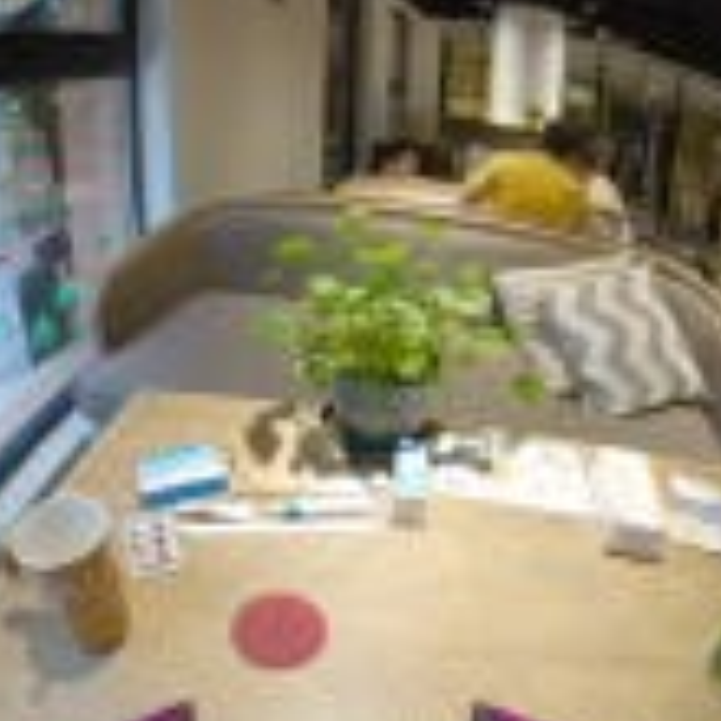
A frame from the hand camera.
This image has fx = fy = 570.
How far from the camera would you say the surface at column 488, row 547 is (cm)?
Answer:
About 60.5 centimetres
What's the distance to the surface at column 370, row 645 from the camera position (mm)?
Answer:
About 474 millimetres
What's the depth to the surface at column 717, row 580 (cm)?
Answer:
About 57.0 centimetres
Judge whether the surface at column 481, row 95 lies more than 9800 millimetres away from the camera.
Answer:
No
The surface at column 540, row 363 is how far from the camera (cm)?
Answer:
About 147.4 centimetres
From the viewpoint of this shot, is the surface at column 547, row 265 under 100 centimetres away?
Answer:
No
